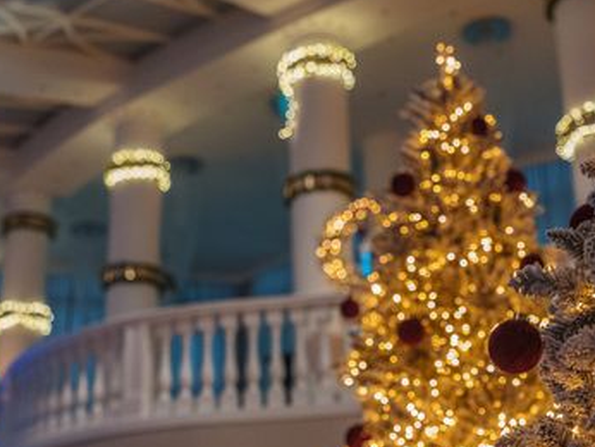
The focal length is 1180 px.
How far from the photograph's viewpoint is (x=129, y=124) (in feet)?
38.2

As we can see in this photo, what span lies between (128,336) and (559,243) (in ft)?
16.4

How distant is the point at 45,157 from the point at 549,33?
532 centimetres

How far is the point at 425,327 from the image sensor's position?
4.81 meters

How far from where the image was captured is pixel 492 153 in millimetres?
5155

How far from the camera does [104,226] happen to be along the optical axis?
15.0m

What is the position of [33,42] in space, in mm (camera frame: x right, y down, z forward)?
(-2459, -1689, 10995)

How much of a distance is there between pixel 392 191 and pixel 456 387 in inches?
37.7

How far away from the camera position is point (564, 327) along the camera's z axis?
2.88m

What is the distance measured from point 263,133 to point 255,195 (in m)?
1.70

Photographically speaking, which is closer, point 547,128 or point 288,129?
point 288,129

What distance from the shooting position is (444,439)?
4.63m

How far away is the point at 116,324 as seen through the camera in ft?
25.1

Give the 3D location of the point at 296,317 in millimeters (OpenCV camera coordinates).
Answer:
(-5, 586, 7363)

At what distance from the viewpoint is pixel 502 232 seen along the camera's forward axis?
501 centimetres

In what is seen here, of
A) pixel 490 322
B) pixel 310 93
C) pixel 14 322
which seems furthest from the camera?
pixel 14 322

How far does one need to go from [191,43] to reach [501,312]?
6951mm

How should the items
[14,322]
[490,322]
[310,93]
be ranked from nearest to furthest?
[490,322] < [310,93] < [14,322]

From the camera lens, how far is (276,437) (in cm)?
723

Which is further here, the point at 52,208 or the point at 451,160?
the point at 52,208

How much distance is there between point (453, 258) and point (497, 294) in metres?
0.24

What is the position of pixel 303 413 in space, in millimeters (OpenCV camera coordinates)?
(37, 1169, 7228)

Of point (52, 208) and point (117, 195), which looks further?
point (52, 208)
